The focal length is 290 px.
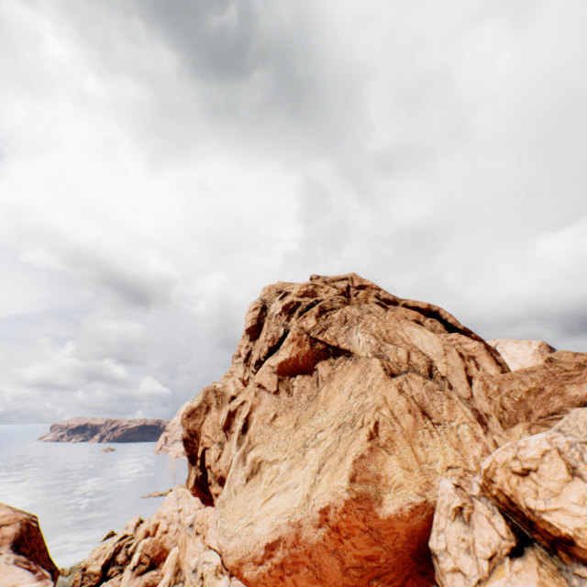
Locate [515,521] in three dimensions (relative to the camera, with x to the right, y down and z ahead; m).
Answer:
(9.50, 9.78, 12.59)

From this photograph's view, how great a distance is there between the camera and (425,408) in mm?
19578

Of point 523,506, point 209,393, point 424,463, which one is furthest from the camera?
point 209,393

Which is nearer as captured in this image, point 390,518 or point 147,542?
point 390,518

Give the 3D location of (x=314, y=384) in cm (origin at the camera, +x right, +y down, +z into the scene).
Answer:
(165, 730, 2347)

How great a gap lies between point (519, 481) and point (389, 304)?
2284cm

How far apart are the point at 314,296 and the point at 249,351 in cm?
843

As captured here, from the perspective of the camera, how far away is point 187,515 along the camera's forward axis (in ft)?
145

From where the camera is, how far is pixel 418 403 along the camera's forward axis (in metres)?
19.6

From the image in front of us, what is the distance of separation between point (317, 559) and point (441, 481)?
24.5 ft

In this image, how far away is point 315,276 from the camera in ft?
123

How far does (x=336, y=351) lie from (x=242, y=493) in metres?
12.1

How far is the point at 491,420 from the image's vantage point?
810 inches

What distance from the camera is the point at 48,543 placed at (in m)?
53.3

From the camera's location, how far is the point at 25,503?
75.4m

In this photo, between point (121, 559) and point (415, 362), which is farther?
point (121, 559)

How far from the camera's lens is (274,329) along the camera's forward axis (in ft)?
88.2

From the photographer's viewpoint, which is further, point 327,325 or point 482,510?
point 327,325

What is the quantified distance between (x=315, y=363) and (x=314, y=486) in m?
9.88

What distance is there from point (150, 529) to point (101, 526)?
91.0 ft

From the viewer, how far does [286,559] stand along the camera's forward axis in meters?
14.2

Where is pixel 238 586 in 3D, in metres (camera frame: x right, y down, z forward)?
(-3.14, 16.86, 16.89)

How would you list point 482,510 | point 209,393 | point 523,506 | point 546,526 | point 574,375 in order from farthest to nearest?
point 209,393
point 574,375
point 482,510
point 523,506
point 546,526
